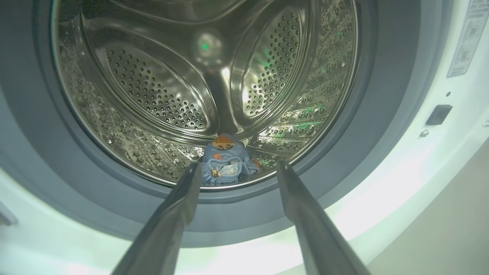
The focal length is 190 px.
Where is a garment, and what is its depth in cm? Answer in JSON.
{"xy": [228, 161], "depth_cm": 31.8}
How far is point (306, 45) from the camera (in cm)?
42.0
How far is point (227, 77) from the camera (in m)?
0.442
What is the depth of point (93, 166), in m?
0.169
